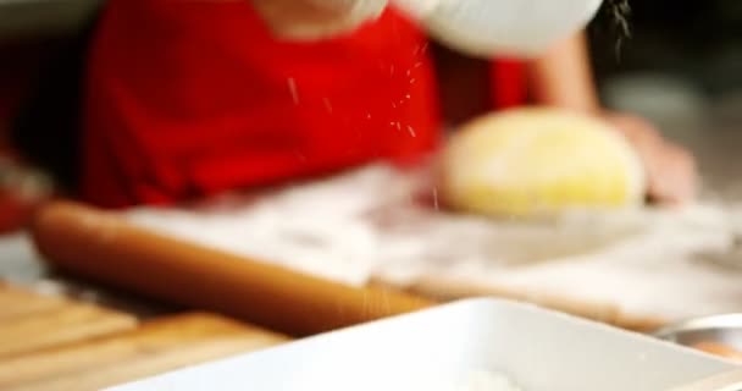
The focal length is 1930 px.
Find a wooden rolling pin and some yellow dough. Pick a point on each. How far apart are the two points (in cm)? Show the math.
Wooden rolling pin: at (204, 275), depth: about 144.2 cm
Yellow dough: at (540, 164), depth: about 166.8 cm
Difference across the image: about 28.4 cm
Depth difference = 166.8 - 144.2 = 22.6 cm
Straight-line distance = sqrt(difference across the image^2 + depth difference^2) = sqrt(28.4^2 + 22.6^2) = 36.3 cm
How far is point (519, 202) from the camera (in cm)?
166.7
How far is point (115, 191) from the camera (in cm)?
190.1
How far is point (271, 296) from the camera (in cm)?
138.0
